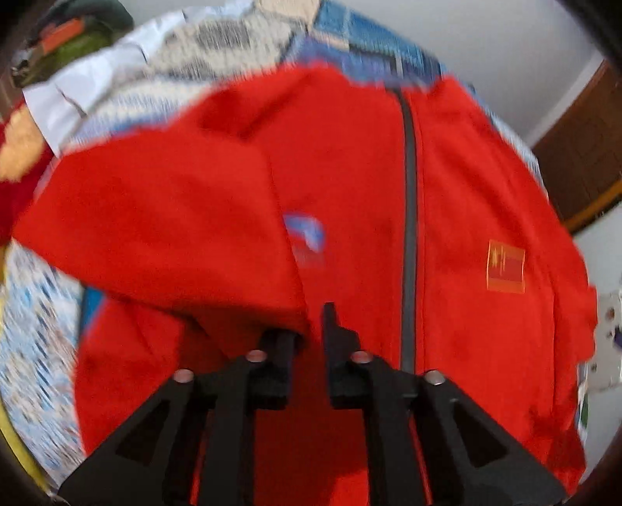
From the viewpoint of this photo, the point at [145, 364] is 0.113 m away.
The camera is separated from the red jacket at [350, 195] by 0.194 m.
The distance between the lens and the point at [146, 341] is 0.120 m.
The point at [403, 331] lies at roughly 0.156 m from the camera.
